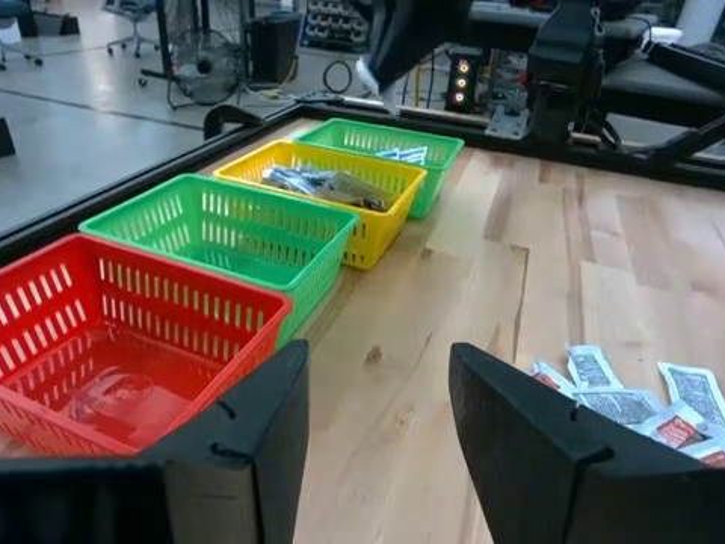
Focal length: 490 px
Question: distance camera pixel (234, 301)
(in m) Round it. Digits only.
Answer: 0.28

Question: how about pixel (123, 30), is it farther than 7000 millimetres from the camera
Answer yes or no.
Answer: no

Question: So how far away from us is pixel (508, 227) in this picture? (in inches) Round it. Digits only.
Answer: 20

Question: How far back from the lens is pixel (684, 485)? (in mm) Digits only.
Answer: 45

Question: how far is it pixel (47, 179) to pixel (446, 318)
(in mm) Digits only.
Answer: 2704

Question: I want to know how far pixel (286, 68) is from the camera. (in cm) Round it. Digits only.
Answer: 452

